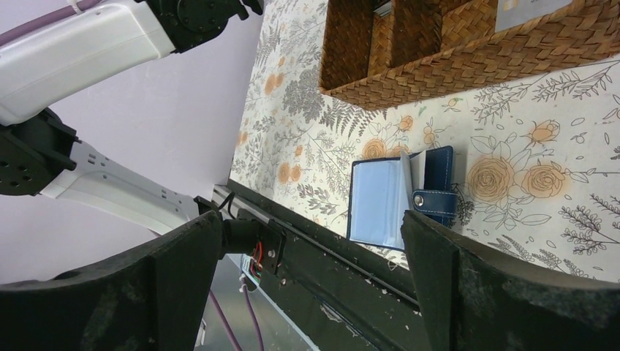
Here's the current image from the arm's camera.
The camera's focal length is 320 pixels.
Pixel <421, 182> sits 28.5 centimeters from the camera.
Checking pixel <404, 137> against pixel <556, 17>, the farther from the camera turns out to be pixel <404, 137>.
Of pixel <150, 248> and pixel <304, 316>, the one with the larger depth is pixel <304, 316>.
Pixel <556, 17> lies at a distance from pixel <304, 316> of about 42.8 centimeters.
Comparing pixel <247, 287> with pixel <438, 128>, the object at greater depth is pixel <247, 287>.
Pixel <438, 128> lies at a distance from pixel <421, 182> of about 7.7 centimeters.
